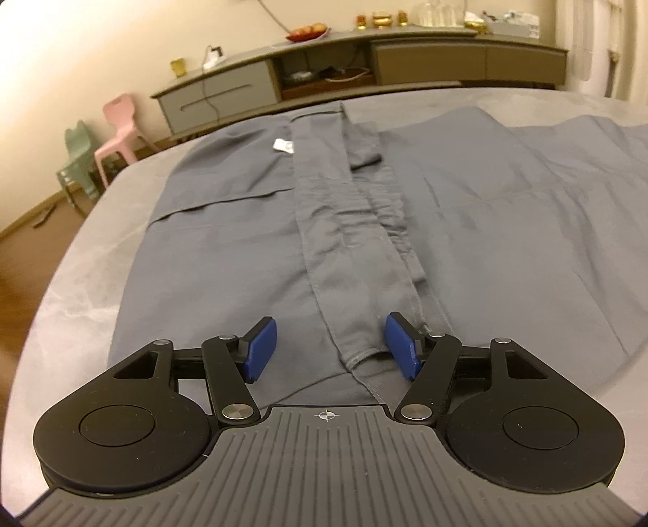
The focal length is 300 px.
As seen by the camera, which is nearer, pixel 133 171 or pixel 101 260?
pixel 101 260

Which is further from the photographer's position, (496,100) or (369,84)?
(369,84)

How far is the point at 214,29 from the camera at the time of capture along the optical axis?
4.440 feet

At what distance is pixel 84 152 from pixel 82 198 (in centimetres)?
37.4

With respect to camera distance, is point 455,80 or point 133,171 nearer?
point 133,171

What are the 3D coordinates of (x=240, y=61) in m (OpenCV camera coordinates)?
(-0.463, -1.019, 1.280)

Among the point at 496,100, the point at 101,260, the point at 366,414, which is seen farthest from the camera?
the point at 496,100

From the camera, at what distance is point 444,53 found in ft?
4.00

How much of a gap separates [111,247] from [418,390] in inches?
15.90

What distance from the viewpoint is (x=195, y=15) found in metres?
1.25

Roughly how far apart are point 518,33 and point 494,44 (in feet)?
1.39

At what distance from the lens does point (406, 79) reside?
1.34 metres

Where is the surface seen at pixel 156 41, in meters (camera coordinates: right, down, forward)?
(-1.111, -1.387, 1.321)

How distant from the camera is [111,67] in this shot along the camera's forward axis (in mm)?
1361

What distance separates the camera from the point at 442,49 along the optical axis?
3.949 feet

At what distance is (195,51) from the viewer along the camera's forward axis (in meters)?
1.44

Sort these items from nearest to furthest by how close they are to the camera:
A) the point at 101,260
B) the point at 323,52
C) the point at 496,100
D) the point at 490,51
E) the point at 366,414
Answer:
the point at 366,414, the point at 101,260, the point at 496,100, the point at 490,51, the point at 323,52

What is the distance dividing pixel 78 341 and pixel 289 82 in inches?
66.73

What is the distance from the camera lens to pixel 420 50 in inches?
48.09

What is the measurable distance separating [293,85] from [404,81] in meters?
0.62

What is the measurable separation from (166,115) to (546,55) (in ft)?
7.41

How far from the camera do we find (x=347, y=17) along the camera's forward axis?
1384 millimetres

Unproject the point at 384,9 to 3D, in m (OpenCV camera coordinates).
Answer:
(0.326, -1.491, 1.343)
